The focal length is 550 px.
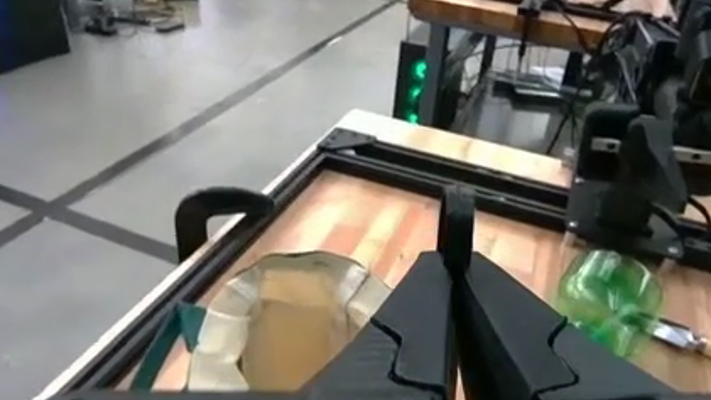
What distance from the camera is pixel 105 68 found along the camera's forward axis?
3.096 metres

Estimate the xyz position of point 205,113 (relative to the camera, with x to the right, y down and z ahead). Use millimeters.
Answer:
(-722, -419, 2712)

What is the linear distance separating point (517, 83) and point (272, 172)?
120.2cm

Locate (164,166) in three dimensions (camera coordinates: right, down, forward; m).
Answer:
(-0.776, -0.139, 2.305)

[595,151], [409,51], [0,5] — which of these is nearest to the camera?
[595,151]

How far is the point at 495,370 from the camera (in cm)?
7.2

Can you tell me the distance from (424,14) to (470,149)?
0.940 meters

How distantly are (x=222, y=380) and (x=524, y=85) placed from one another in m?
2.470

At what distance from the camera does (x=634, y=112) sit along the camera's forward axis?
392 mm

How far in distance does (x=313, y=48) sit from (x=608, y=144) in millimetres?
3374

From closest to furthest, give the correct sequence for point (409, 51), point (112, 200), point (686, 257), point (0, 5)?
1. point (686, 257)
2. point (112, 200)
3. point (409, 51)
4. point (0, 5)

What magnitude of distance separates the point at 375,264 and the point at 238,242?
0.138 m

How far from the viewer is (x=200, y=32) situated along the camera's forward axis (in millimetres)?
3680

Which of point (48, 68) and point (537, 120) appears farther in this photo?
point (48, 68)

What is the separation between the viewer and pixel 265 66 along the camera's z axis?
3.268 metres

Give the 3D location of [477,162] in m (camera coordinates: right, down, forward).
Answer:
(0.164, -0.050, 0.726)

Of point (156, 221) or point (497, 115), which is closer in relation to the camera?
point (156, 221)

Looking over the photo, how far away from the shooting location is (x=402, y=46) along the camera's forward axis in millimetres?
2312

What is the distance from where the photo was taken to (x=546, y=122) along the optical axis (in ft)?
8.154

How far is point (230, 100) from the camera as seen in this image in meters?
2.859

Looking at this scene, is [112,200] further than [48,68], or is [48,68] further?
[48,68]

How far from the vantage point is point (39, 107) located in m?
2.662

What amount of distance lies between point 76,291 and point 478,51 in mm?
2019
